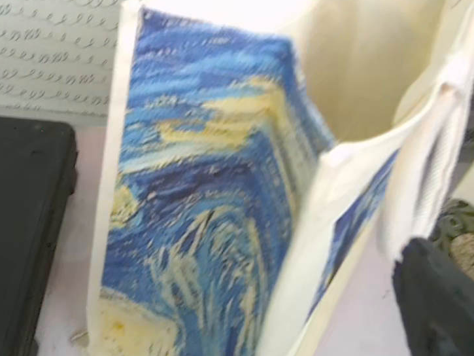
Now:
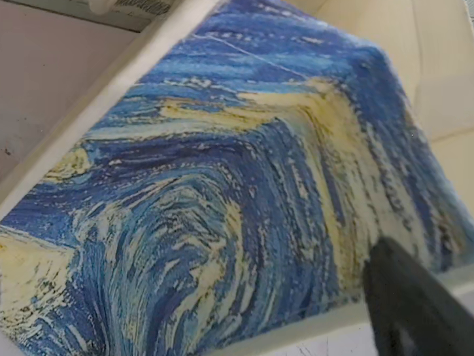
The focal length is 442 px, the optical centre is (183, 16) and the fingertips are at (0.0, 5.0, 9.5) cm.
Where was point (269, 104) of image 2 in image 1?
[236, 112]
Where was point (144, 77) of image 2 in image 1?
[128, 103]
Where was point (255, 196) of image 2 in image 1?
[259, 206]
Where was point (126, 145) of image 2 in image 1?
[151, 175]
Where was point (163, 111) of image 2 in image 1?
[162, 136]
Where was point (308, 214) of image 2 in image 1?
[282, 198]
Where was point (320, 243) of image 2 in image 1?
[289, 219]
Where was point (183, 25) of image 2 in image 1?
[124, 50]
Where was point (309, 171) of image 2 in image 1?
[276, 160]
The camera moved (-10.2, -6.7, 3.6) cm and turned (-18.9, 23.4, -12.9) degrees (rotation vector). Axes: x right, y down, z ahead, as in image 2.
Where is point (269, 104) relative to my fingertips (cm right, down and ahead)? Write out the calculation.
Same point in image 1: (236, 112)
Lens distortion: small
Corrected for the turn = (236, 112) rotated by (18.9, -23.4, 12.9) degrees = (45, -47)
Shift in x = 45 - 269 = -224 px
Pixels from centre = 45 - 183 = -138 px
Depth = (focal length × move right - pixels from centre × move ahead) / shift = (442 × (-10.2) - (-138) × 3.6) / (-224) = (-4508.4 - (-496.8)) / (-224) = -4011.6 / (-224) = 17.9 cm
Right of the camera ≈ 3.5 cm
Down from the camera ≈ 3.4 cm
From the fingertips = (right, down, depth) - fingertips = (3.5, 3.4, 17.9) - (0.0, 5.0, 9.5) = (3.5, -1.6, 8.4) cm
Between the fingers? no
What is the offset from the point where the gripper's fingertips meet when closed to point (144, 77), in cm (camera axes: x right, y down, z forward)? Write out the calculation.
Same point in image 1: (128, 103)
Lens distortion: small
Corrected for the turn = (128, 103) rotated by (18.9, -23.4, 12.9) degrees = (-81, -83)
Shift in x = -81 - 144 = -225 px
Pixels from centre = -81 - 183 = -264 px
Depth = (focal length × move right - pixels from centre × move ahead) / shift = (442 × (-10.2) - (-264) × 3.6) / (-225) = (-4508.4 - (-950.4)) / (-225) = -3558 / (-225) = 15.8 cm
Right of the camera ≈ -1.4 cm
Down from the camera ≈ 2.0 cm
From the fingertips = (right, down, depth) - fingertips = (-1.4, 2.0, 15.8) - (0.0, 5.0, 9.5) = (-1.4, -3.0, 6.3) cm
Between the fingers? no
